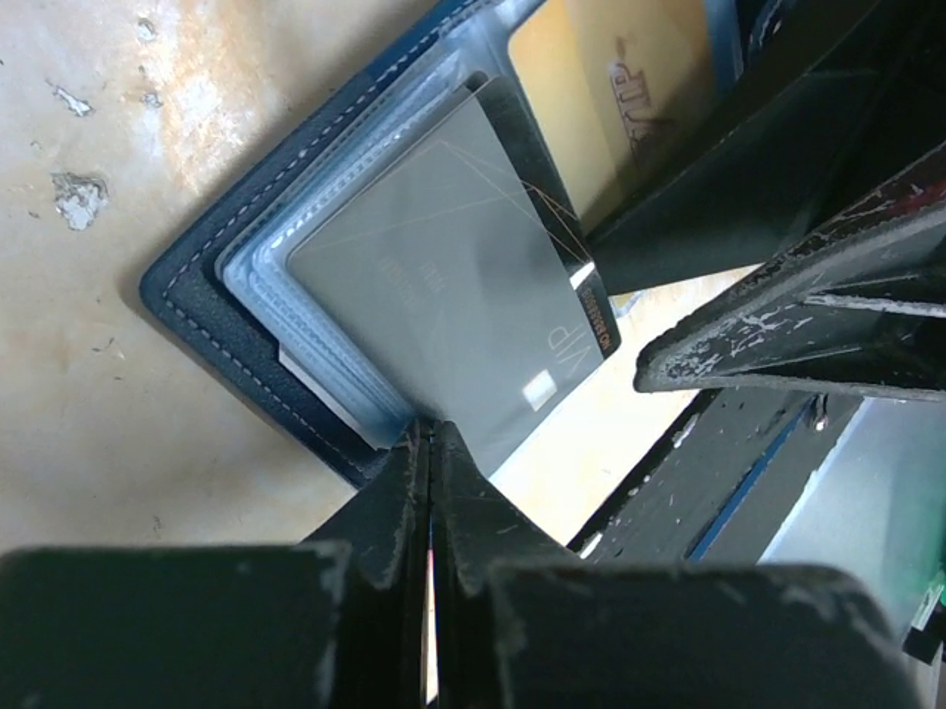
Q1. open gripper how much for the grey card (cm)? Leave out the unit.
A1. 4.9

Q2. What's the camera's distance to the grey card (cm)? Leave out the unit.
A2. 13.2

